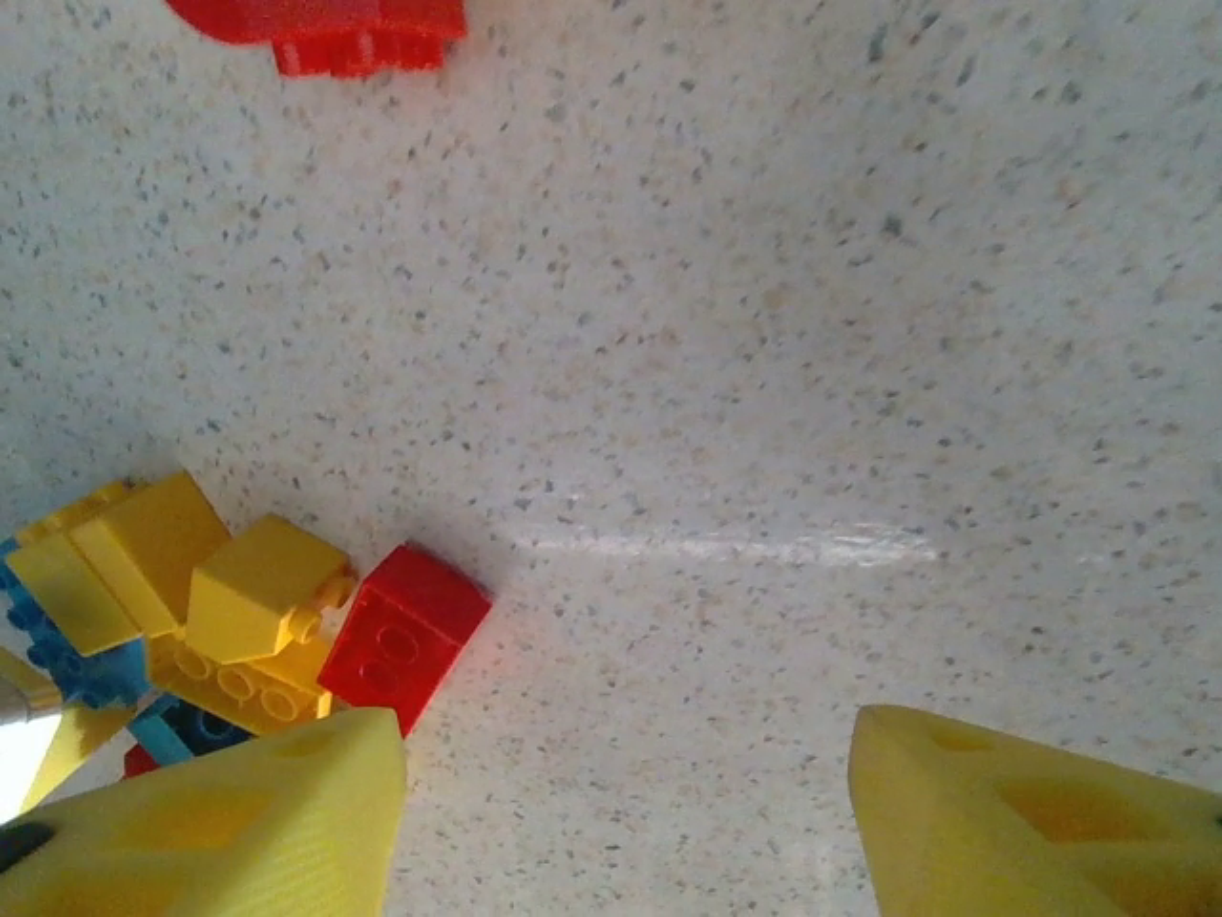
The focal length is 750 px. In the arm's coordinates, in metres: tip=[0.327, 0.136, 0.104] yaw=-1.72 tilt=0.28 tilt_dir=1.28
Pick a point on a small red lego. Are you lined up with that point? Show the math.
Small red lego: pixel (413, 616)
Where the gripper would land: (732, 455)
Offset right in the picture ≈ -0.078 m
Offset up in the picture ≈ -0.045 m
Picture right, in the arm's axes = (cos(yaw), sin(yaw)) = (cos(-1.72), sin(-1.72)) = (-0.149, -0.989)
Picture up, in the arm's axes = (-sin(yaw), cos(yaw)) = (0.989, -0.149)
Move = offset right × picture right + offset up × picture up = -0.078 × (-0.149, -0.989) + (-0.045) × (0.989, -0.149) = (-0.033, 0.084) m
Target = tip + move = (0.327, 0.136) + (-0.033, 0.084) = (0.294, 0.220) m
Distance to move = √((-0.033)² + 0.084²) = 0.090 m
Lined up (within 0.02 m)? 0.090 ≥ 0.02, so no
